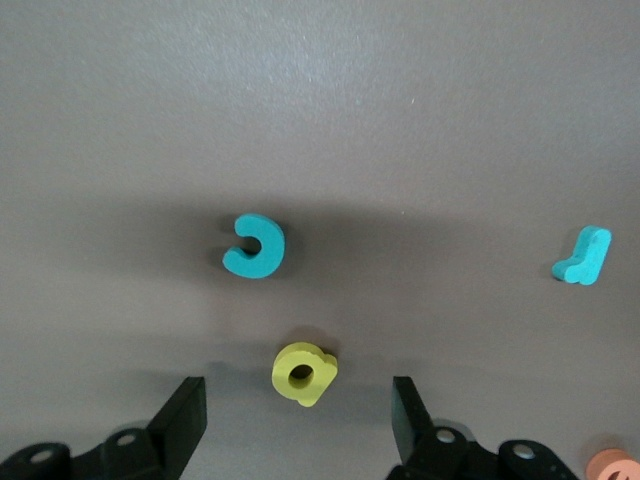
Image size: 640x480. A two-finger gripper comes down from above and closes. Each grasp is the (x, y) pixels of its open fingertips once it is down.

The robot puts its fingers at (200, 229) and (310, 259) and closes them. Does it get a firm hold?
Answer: Yes

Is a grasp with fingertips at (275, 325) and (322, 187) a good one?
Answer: No

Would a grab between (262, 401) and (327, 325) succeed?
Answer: Yes

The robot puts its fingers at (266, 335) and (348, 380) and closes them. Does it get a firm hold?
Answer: Yes

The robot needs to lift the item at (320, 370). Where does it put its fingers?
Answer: [[247, 373], [360, 363]]

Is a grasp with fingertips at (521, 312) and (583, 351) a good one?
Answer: No

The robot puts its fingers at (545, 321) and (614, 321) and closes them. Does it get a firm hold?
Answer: No

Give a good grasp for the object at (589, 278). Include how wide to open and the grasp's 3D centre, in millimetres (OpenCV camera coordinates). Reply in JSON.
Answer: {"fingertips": [[552, 235], [610, 276]], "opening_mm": 37, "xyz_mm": [114, 5, 168]}

